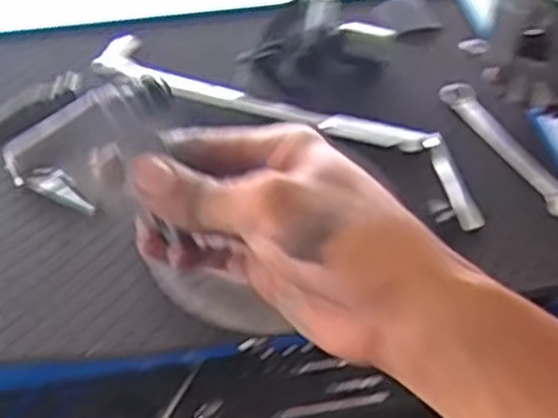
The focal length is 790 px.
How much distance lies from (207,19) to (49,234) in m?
0.339

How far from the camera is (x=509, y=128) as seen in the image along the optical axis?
82.4cm

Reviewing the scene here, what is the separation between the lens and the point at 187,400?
0.706m

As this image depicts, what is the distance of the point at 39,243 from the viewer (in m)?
0.707

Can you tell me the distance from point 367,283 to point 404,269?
0.016m

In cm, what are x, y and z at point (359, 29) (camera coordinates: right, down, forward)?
(8.9, -20.0, 87.8)

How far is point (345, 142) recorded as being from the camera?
2.688 feet

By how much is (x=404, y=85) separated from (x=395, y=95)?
0.047 feet

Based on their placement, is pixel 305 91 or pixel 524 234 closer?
pixel 524 234

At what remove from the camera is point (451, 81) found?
0.855 m

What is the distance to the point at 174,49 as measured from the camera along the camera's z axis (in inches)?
35.12

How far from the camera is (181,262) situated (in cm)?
37.7

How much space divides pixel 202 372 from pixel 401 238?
1.460 feet

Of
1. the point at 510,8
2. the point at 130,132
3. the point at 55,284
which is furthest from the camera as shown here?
the point at 510,8

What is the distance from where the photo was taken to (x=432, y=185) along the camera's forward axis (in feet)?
2.533

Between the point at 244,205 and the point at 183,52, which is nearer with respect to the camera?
the point at 244,205

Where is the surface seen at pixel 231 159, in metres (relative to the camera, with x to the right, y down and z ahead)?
(-0.022, -0.022, 0.362)

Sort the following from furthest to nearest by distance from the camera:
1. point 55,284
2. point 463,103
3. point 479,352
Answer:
point 463,103, point 55,284, point 479,352

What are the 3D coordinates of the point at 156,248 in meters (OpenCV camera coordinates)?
(-0.059, 0.019, 0.381)

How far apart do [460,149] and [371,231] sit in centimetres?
52.0

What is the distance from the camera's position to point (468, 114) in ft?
2.756

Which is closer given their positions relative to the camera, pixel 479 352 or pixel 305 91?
pixel 479 352

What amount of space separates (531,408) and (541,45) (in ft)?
1.698
